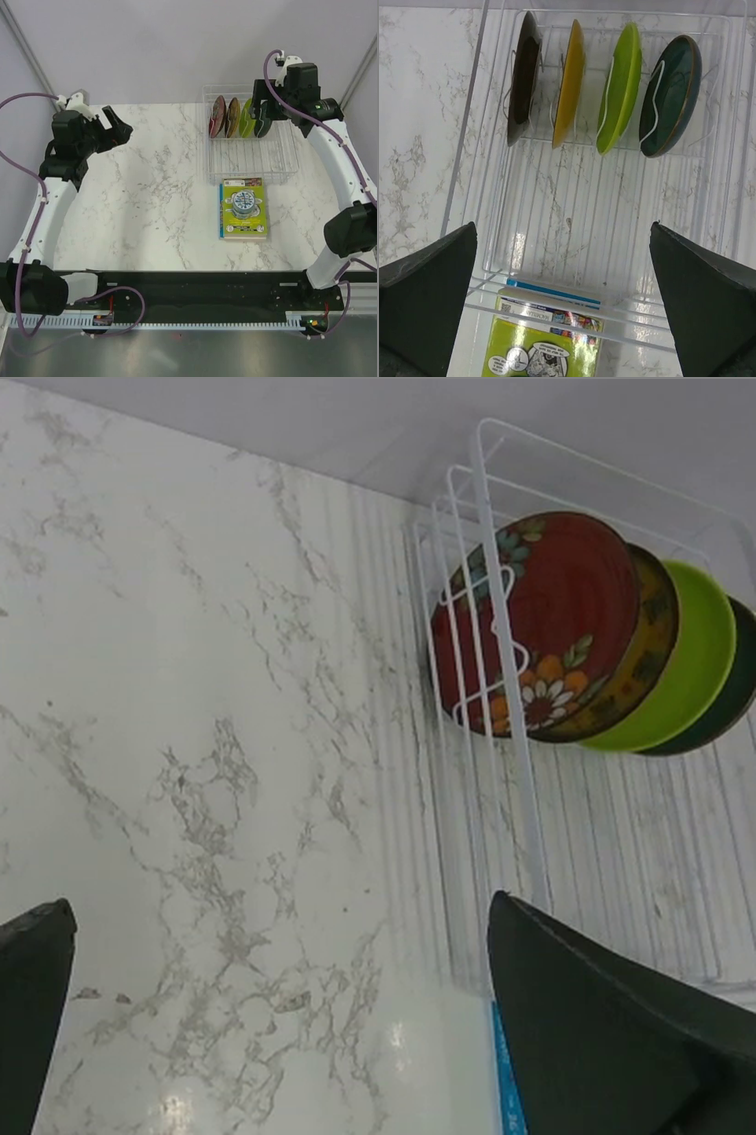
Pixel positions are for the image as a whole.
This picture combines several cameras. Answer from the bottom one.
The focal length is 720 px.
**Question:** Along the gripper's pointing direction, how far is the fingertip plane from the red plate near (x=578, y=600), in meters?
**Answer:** 0.335 m

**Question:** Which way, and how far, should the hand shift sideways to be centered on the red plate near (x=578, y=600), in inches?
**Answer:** Right by 7.7 in

